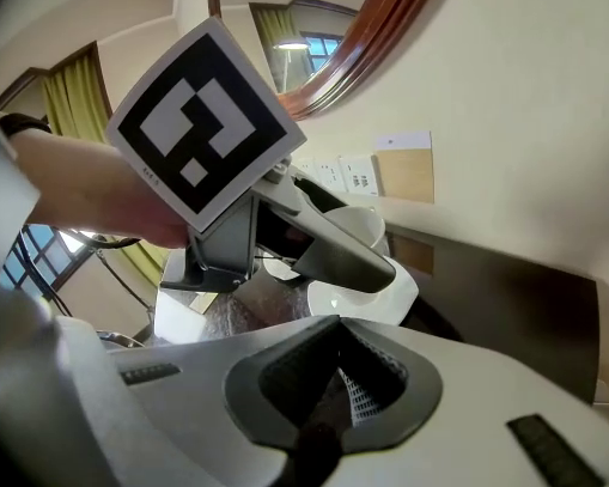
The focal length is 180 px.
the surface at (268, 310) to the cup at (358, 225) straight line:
215 mm.
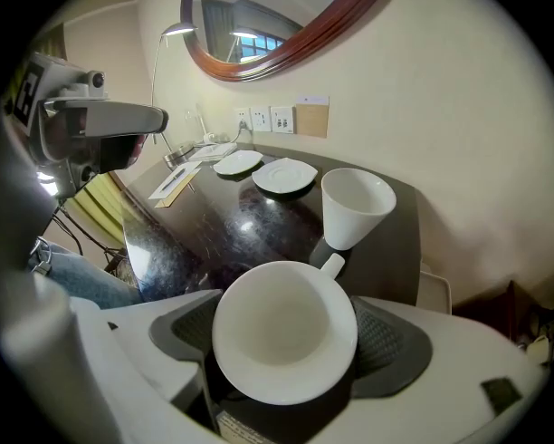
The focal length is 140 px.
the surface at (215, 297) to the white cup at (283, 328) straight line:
48 mm.
